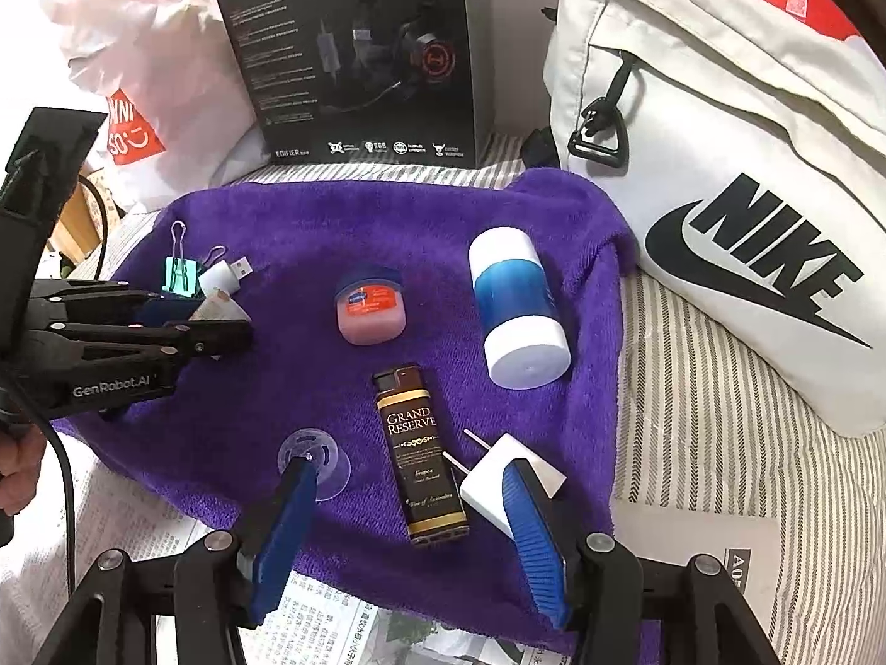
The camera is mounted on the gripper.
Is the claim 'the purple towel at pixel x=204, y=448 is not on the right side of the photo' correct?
yes
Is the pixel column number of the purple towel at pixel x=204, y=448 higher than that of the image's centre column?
no
